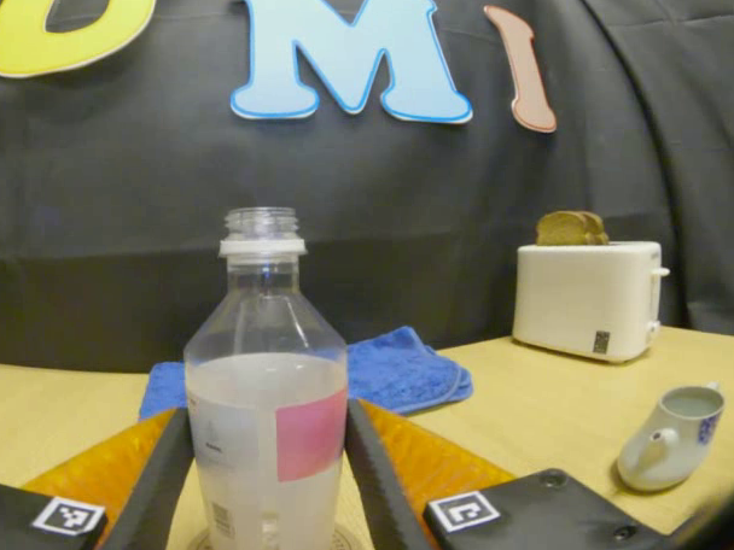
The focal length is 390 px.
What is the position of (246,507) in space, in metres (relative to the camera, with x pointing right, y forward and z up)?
(-0.036, 0.116, -0.101)

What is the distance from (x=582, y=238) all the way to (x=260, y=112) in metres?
0.49

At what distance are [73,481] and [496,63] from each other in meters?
0.80

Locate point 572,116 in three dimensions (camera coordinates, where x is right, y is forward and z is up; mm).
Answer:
(488, 705, 366)

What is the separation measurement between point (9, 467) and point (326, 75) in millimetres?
626

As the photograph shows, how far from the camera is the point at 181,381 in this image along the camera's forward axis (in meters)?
0.38

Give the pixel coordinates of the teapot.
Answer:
(668, 434)

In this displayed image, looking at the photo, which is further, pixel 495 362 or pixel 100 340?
pixel 495 362

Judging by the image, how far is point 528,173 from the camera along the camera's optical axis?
63.4cm

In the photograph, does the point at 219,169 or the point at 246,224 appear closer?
the point at 246,224

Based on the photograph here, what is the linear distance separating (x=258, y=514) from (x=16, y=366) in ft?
1.81

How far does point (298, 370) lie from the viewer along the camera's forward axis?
0.390 feet

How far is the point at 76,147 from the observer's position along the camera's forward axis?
0.35m

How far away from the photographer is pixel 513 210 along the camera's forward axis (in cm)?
62.1

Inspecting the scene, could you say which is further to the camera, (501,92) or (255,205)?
(501,92)

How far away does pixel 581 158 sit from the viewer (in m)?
0.71

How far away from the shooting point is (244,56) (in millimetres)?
421

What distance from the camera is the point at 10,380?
0.34 meters
